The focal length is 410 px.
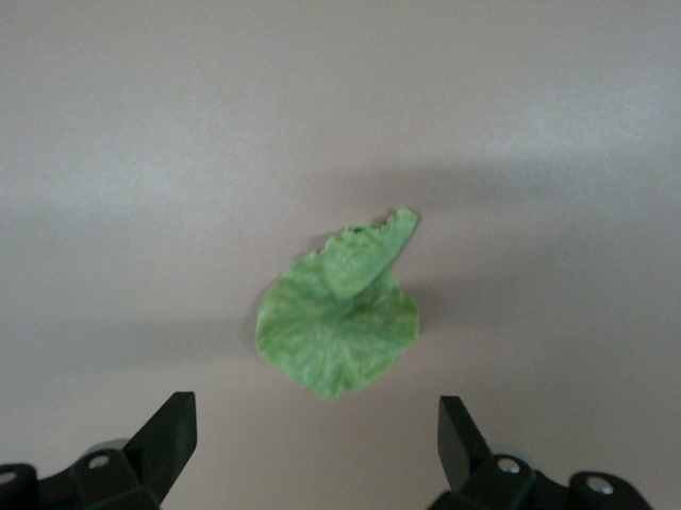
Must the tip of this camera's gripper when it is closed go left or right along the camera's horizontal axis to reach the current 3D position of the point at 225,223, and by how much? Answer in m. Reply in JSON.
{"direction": "left", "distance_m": 0.072}

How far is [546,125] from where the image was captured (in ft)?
0.93

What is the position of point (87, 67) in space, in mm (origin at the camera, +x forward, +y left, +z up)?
(264, 165, 124)

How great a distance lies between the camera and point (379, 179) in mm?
285

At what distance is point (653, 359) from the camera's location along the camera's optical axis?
318 mm

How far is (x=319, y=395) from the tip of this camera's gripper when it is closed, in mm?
154

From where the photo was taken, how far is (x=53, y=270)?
286mm

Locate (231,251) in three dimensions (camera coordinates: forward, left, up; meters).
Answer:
(0.289, 0.079, 0.006)

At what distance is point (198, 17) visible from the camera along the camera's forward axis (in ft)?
0.86

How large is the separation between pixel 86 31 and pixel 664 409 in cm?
50.1

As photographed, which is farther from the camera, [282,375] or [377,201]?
[282,375]

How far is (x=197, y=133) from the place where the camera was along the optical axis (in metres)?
0.27

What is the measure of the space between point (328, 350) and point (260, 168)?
0.14m

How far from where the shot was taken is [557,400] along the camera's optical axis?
32.0 centimetres

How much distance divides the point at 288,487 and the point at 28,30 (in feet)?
1.20

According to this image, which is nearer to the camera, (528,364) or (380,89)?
(380,89)

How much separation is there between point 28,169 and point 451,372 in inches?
12.99

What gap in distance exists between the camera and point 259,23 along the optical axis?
26.4 centimetres

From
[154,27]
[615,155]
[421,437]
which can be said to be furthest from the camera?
[421,437]

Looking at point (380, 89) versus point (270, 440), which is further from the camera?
point (270, 440)

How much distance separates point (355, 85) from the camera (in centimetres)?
27.3

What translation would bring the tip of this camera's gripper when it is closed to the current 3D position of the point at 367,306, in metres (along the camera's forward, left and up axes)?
(0.127, -0.027, 0.029)

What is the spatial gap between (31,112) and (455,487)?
32.4cm

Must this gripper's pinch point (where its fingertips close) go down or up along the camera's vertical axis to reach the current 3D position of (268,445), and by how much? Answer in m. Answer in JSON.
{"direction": "down", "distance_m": 0.082}

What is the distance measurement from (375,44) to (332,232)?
0.418ft

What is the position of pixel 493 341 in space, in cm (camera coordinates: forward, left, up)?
(31.0, -11.2, -6.2)

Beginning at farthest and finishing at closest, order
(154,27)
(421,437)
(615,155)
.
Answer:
(421,437), (615,155), (154,27)
